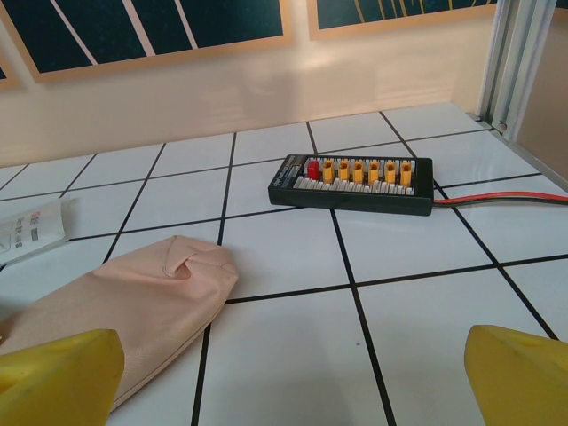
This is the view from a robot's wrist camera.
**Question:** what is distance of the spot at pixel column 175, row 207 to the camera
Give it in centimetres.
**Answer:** Depth: 35.2 cm.

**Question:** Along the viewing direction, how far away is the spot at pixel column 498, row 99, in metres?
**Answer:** Depth: 0.447 m.

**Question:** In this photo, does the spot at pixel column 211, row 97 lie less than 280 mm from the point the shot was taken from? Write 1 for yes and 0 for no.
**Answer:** 0

